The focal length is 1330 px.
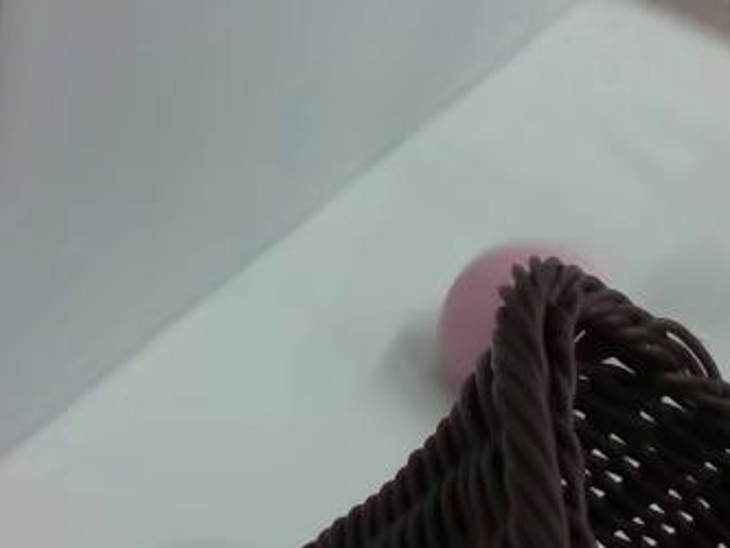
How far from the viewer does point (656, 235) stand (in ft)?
2.289

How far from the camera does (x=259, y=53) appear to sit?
45.8 centimetres

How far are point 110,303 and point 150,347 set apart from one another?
0.059 m

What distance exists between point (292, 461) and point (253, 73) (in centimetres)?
14.4

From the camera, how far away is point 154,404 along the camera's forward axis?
0.497 meters

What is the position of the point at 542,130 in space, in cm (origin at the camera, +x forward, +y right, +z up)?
(75.2, 9.8, 7.9)

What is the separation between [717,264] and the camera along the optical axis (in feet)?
2.274

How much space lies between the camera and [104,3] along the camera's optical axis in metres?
0.345

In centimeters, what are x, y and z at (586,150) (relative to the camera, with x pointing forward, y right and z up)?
(74.8, 12.1, 6.8)

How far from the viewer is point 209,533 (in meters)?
0.456

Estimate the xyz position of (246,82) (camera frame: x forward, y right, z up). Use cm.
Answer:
(46.1, -4.1, 6.6)

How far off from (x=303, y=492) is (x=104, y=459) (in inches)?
2.89

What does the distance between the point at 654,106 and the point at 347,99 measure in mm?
300

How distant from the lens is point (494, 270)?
529mm

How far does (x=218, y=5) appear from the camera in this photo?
40.7cm

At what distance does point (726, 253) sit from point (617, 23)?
242 millimetres

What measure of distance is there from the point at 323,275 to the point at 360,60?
9.5 cm

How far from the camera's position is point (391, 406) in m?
0.534
